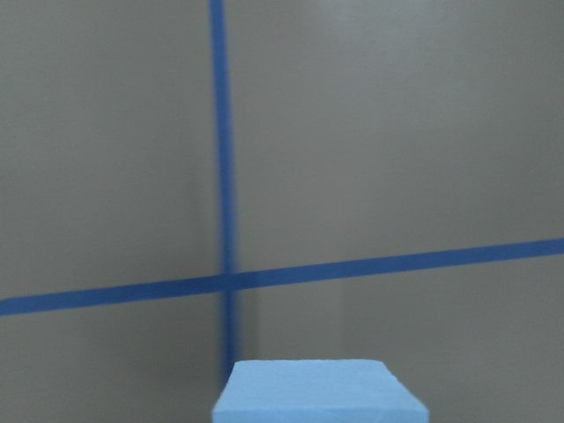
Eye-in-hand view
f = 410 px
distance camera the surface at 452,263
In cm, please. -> 25.6 cm
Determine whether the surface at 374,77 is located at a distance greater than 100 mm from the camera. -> Yes
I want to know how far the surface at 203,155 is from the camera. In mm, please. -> 257 mm
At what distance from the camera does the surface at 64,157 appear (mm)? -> 252 mm
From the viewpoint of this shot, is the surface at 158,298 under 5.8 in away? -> No
